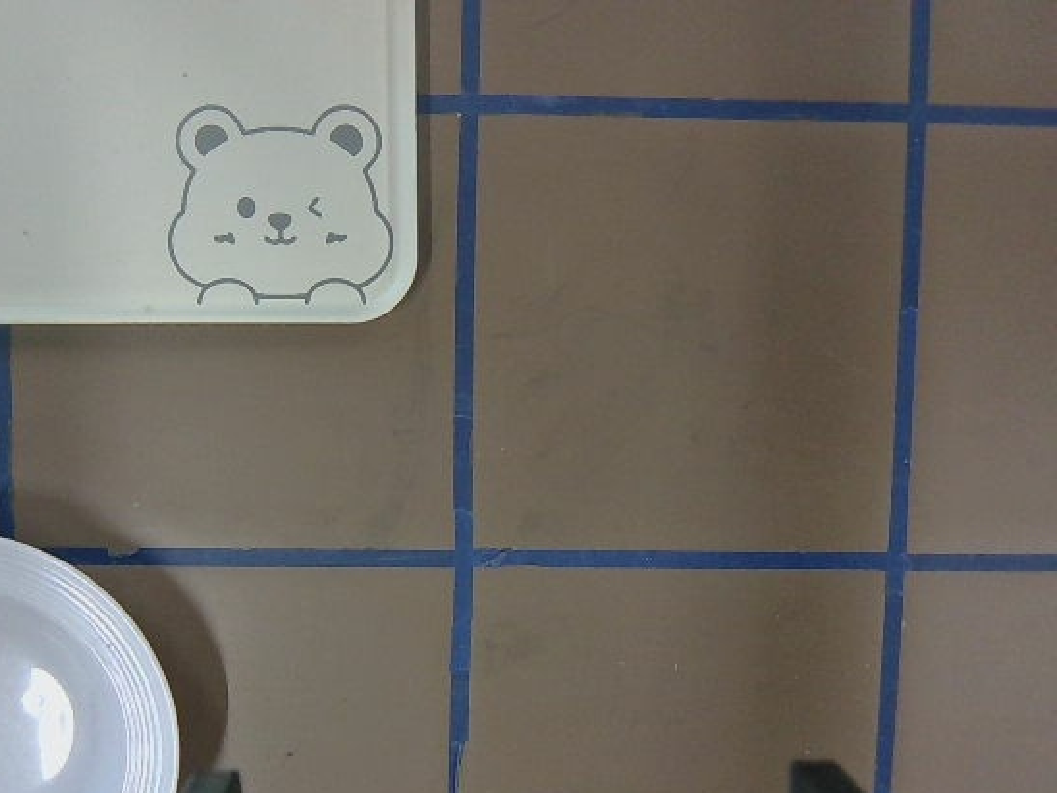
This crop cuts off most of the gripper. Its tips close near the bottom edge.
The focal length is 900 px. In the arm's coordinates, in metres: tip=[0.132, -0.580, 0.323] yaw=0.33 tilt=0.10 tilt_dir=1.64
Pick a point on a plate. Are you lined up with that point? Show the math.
Plate: at (0, 728)
Spot straight below the gripper: (453, 559)
Gap right in the picture ≈ -0.245 m
Gap up in the picture ≈ -0.084 m
Picture right, in the arm's axes = (cos(yaw), sin(yaw)) = (cos(0.33), sin(0.33)) = (0.946, 0.324)
Picture up, in the arm's axes = (-sin(yaw), cos(yaw)) = (-0.324, 0.946)
Move = gap right × picture right + gap up × picture up = -0.245 × (0.946, 0.324) + (-0.084) × (-0.324, 0.946) = (-0.205, -0.159) m
New position = tip + move = (0.132, -0.580) + (-0.205, -0.159) = (-0.073, -0.739) m
Distance to move = √((-0.205)² + (-0.159)²) = 0.259 m
Lined up (within 0.02 m)? 0.259 ≥ 0.02, so no
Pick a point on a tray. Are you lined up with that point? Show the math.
Tray: at (47, 159)
Spot straight below the gripper: (453, 559)
Gap right in the picture ≈ -0.204 m
Gap up in the picture ≈ 0.214 m
Picture right, in the arm's axes = (cos(yaw), sin(yaw)) = (cos(0.33), sin(0.33)) = (0.946, 0.324)
Picture up, in the arm's axes = (-sin(yaw), cos(yaw)) = (-0.324, 0.946)
Move = gap right × picture right + gap up × picture up = -0.204 × (0.946, 0.324) + 0.214 × (-0.324, 0.946) = (-0.262, 0.136) m
New position = tip + move = (0.132, -0.580) + (-0.262, 0.136) = (-0.130, -0.444) m
Distance to move = √((-0.262)² + 0.136²) = 0.295 m
Lined up (within 0.02 m)? 0.295 ≥ 0.02, so no
